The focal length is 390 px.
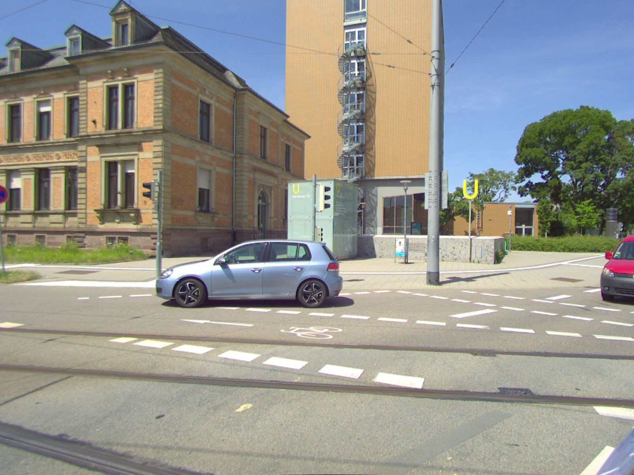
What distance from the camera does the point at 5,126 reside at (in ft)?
86.4

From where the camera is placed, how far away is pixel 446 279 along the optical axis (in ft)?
46.3

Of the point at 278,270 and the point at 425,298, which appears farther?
the point at 425,298

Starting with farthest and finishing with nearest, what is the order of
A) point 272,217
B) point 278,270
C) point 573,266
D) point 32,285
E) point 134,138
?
point 272,217
point 134,138
point 573,266
point 32,285
point 278,270

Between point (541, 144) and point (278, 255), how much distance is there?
207 ft

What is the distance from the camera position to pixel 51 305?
861 centimetres

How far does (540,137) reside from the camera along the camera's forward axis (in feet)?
195

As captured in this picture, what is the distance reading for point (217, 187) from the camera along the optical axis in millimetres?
25841

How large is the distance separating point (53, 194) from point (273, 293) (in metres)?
22.7

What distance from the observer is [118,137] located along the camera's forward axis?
21912 millimetres

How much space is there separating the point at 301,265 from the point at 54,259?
569 inches

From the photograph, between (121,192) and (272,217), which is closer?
(121,192)

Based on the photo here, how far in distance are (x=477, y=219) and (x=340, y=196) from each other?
30047mm

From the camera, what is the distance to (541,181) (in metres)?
63.4

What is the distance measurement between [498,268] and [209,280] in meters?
14.8

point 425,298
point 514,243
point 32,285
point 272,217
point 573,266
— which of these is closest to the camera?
point 425,298

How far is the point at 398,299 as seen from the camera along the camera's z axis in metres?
9.87

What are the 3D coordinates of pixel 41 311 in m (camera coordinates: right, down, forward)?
(-5.39, 1.39, 7.92)

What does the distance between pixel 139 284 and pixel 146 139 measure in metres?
11.5

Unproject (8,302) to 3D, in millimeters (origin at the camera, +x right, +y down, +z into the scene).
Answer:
(-6838, 1386, 8979)

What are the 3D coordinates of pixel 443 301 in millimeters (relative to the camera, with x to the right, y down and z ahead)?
(3116, 1508, 9578)

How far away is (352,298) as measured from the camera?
9951mm

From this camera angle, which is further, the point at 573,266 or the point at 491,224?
the point at 491,224
